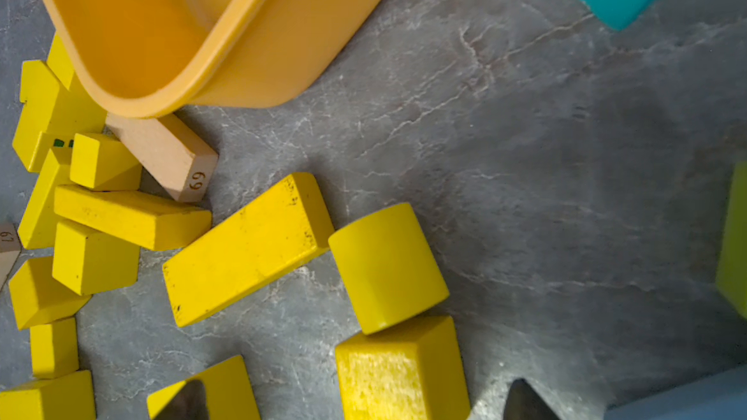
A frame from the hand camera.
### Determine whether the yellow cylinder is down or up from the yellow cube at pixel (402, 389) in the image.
up

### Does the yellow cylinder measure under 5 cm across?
yes

